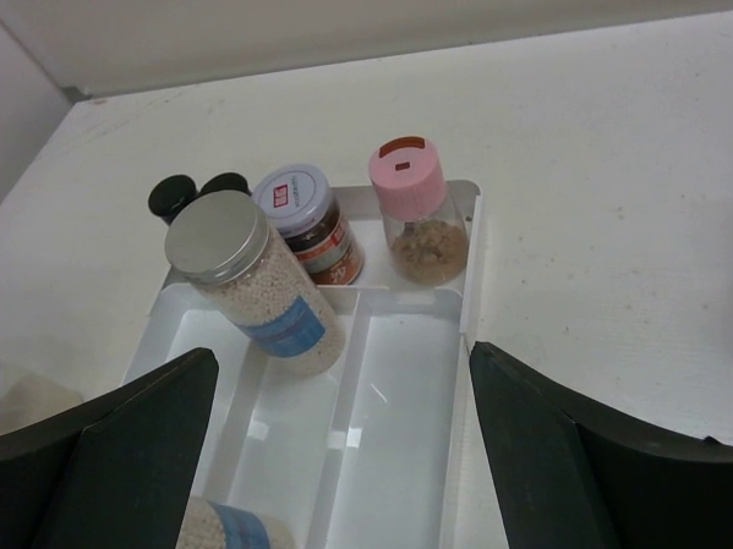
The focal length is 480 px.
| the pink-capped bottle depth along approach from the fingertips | 0.167 metres |
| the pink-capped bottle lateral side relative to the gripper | Right |
